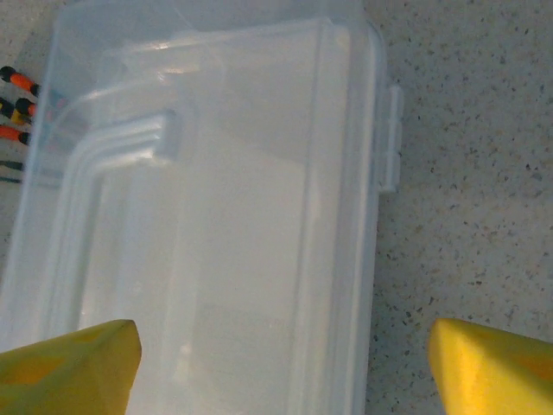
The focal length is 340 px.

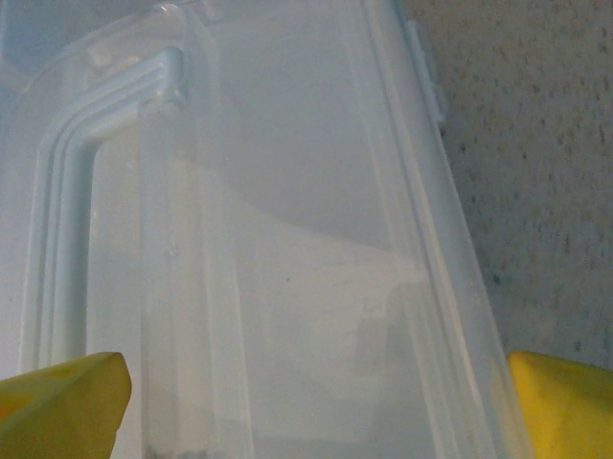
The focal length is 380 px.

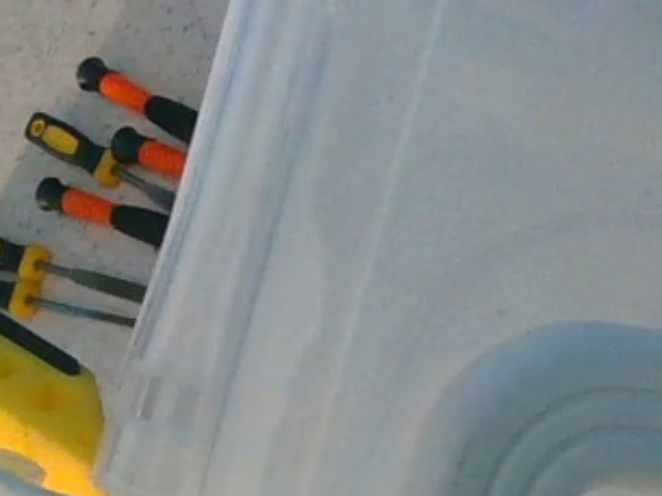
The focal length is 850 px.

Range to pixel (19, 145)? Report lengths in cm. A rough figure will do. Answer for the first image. 34 cm.
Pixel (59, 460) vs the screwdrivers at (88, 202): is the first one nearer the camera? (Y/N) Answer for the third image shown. Y.
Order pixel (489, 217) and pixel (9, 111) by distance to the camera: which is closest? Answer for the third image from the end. Pixel (489, 217).
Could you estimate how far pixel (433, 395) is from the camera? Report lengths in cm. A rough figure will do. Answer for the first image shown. 19 cm.
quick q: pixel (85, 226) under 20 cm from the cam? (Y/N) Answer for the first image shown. N.
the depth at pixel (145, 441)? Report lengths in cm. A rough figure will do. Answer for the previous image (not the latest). 21 cm.
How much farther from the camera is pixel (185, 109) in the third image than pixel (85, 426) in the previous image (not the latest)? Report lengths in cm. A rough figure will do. 28 cm.
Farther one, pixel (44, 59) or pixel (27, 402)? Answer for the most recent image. Pixel (44, 59).
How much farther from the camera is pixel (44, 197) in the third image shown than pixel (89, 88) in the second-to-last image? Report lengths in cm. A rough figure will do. 8 cm.
